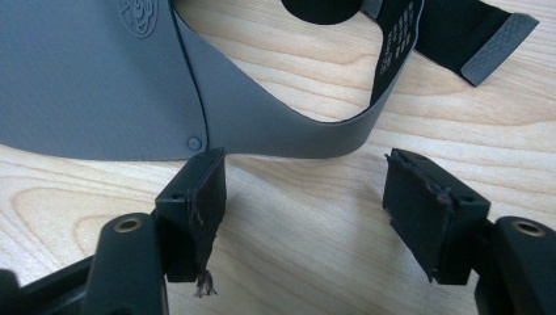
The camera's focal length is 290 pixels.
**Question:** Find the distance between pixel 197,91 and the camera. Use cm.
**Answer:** 9.9 cm.

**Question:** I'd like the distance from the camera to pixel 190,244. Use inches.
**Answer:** 2.6 in.

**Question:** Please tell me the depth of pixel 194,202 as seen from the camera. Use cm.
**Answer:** 6.7 cm.

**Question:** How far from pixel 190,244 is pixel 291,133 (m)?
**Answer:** 0.051 m.

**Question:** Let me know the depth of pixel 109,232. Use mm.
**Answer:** 61 mm.

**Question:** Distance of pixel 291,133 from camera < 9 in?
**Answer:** Yes.

